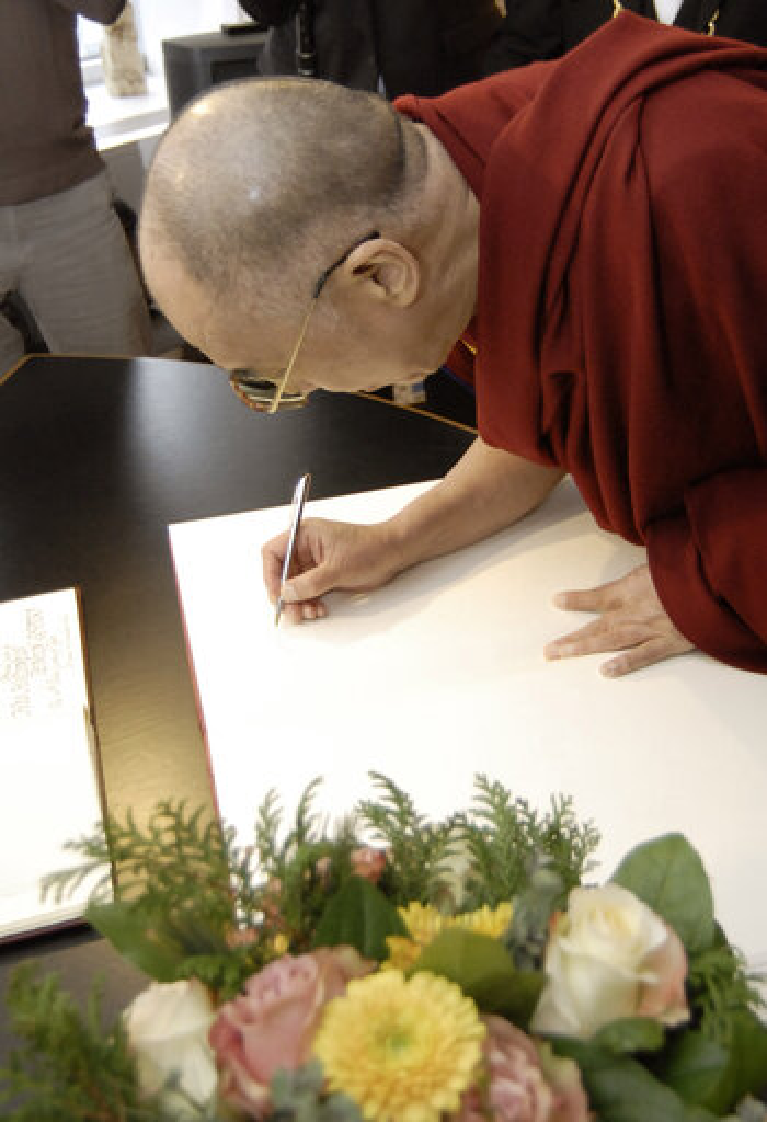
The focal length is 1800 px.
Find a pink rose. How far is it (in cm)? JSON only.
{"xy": [277, 1022], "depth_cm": 75.6}
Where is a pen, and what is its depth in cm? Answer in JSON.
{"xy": [292, 537], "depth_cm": 130.6}
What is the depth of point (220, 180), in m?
1.103
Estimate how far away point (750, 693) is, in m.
1.193
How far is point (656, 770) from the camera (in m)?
1.132
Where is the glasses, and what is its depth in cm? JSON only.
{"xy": [277, 384], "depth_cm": 123.6}
